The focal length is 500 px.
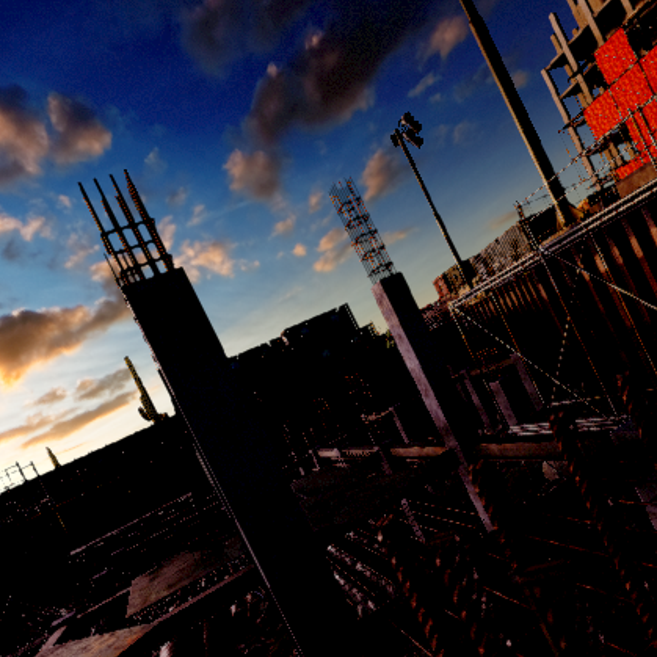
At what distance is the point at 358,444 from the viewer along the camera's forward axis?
35401mm

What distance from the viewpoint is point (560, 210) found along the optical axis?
41.3 ft

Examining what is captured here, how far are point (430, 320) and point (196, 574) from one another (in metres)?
45.8

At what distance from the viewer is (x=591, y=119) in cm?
6006

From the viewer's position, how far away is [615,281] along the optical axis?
10814 millimetres

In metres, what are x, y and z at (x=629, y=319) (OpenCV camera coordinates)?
(6.80, -0.14, 10.96)

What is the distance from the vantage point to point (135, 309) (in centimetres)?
496

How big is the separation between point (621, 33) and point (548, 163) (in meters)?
54.9

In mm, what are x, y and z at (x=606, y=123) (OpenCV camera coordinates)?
(31864, -22885, 58584)

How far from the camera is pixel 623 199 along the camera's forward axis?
8.46 meters

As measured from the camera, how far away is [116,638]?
29.0 feet

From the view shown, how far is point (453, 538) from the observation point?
0.44m

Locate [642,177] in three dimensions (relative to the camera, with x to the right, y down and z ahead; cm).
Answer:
(697, -324, 1115)

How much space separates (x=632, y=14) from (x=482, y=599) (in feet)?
223

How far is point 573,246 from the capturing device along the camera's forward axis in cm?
1171
